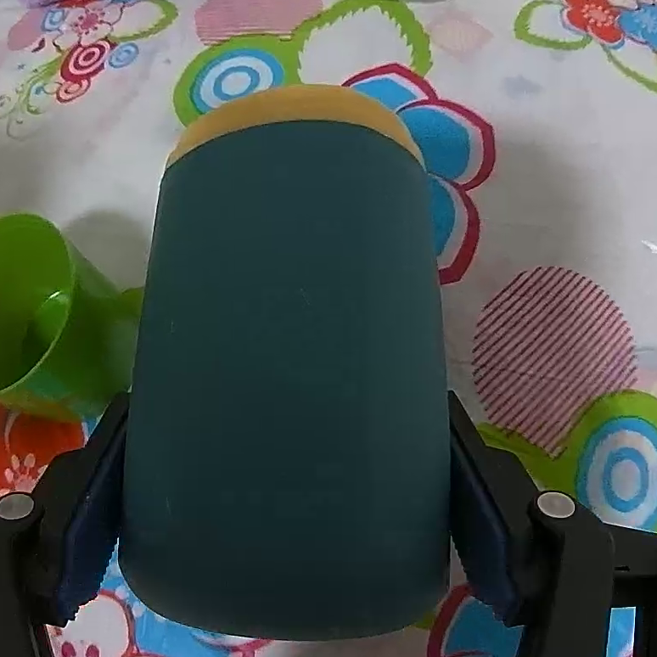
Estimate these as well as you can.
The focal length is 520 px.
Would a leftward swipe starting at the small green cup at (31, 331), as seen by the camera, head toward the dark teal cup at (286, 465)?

No.

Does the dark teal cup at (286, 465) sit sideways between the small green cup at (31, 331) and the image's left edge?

No.

